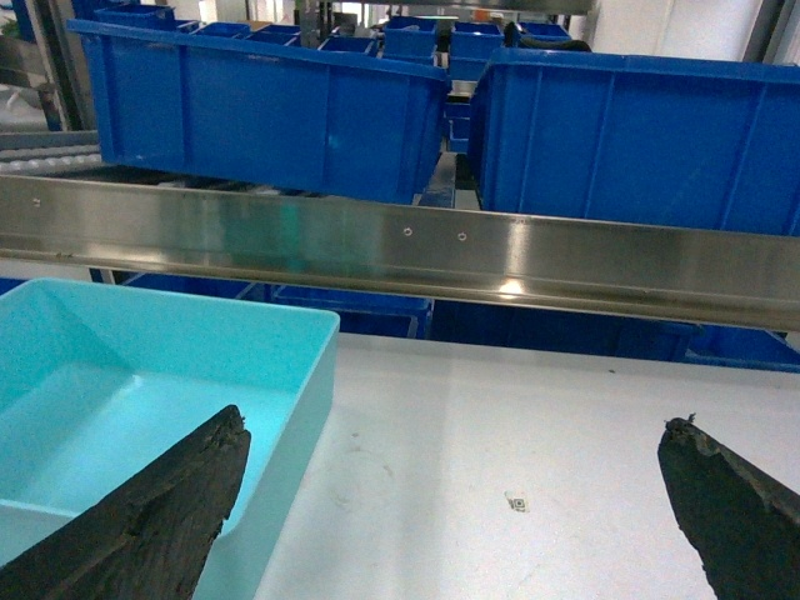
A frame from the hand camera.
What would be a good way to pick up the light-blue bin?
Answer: Grip it firmly by its rim or opposite walls and lift it level.
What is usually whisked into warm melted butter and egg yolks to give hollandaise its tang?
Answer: Lemon juice
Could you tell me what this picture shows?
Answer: A white work surface with an empty light-blue bin on the left, a long metal beam behind it, and blue bins in the background, seen between two dark gripper fingers.
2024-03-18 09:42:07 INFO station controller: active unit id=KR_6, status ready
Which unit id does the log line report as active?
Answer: KR_6
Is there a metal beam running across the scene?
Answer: Yes, a long shiny metal beam runs across it.
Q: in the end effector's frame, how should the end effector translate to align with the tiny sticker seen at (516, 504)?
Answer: Right by 7.8 cm, down by 27.9 cm
